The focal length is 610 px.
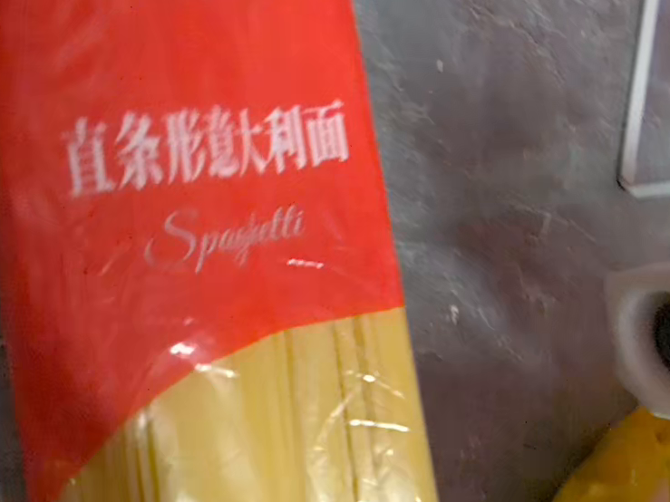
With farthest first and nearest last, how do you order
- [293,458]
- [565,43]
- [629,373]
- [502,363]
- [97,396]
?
[565,43] > [502,363] > [629,373] > [293,458] > [97,396]

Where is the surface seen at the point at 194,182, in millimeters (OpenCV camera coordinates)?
(-26, -12, 111)

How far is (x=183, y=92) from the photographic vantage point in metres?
0.11

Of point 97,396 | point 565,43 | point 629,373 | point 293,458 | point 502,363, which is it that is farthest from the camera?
point 565,43

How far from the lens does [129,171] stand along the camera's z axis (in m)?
0.10

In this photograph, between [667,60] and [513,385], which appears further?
[667,60]

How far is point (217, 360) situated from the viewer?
111mm

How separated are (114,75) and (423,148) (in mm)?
138

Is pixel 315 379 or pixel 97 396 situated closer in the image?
pixel 97 396

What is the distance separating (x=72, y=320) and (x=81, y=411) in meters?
0.01

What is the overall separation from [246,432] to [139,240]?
0.04m

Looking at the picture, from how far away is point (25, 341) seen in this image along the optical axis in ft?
0.32

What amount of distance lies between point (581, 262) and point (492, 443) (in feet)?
0.33

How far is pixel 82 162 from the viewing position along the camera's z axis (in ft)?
0.33

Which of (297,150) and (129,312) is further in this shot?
(297,150)

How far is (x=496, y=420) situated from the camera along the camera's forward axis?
10.14 inches

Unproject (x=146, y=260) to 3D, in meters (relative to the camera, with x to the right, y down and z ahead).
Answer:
(-0.033, 0.001, 0.104)

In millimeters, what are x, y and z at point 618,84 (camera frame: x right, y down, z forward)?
(125, -72, 352)

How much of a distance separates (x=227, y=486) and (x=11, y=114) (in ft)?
0.24

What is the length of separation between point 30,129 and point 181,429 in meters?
0.06

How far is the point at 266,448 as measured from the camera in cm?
11.6

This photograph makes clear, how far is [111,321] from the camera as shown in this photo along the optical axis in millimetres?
100

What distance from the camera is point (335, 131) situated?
5.30 inches
